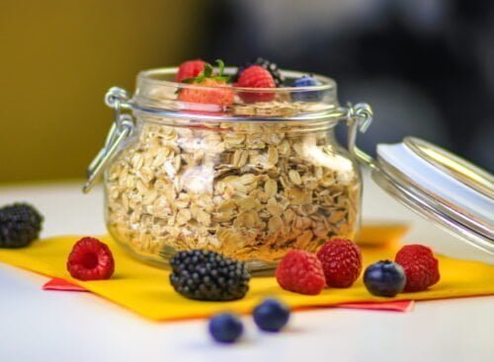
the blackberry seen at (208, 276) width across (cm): 2
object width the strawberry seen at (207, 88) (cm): 2
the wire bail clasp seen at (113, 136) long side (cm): 5
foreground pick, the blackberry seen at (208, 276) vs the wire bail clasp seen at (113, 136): blackberry
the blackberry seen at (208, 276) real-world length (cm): 3
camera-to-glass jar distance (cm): 62
